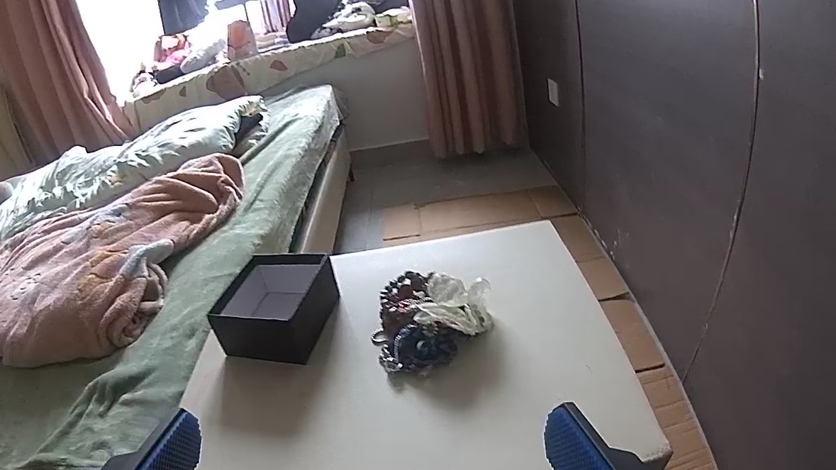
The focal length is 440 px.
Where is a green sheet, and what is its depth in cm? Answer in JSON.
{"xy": [62, 418], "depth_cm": 43.5}
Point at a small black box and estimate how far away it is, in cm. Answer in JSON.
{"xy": [283, 287], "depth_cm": 54.6}
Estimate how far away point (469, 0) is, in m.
1.47
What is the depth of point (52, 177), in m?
1.29
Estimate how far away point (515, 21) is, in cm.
160.0
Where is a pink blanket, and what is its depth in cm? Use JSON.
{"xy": [78, 284], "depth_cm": 53.9}
